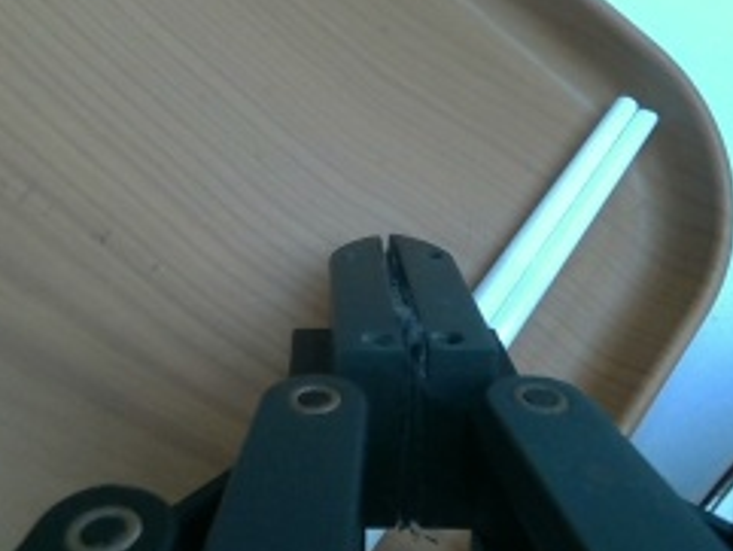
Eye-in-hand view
Query: How far off is the chopsticks at (576, 202) from whoever took this picture? (in mm)
Result: That's 119 mm.
Query: What's the distance between the chopsticks at (576, 202) and the tray at (704, 178)? (in mm)
Result: The distance is about 23 mm.
Query: Please compute the straight-line distance between the spot at (71, 473) and the spot at (345, 348). (in mm)
Result: My estimate is 55 mm.
Query: If I'm looking through this camera, how far away is the tray at (704, 178)? (in mm)
Result: Depth: 120 mm.
Query: 40 mm — is the spot at (345, 348) closer than that to the camera? (Y/N)
Result: N
Query: how far away is the spot at (354, 7) from the camera in this shot
(in mm)
Result: 119 mm, roughly.
Query: Is the camera more than 59 mm away from the spot at (673, 382)? (Y/N)
Result: Y
